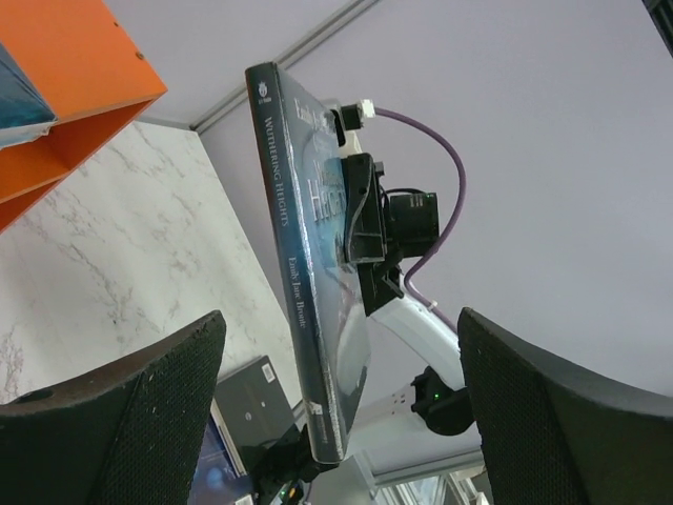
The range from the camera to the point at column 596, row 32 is 755 mm.
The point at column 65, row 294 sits 590 mm from the camera.
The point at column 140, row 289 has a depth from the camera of 702 mm.
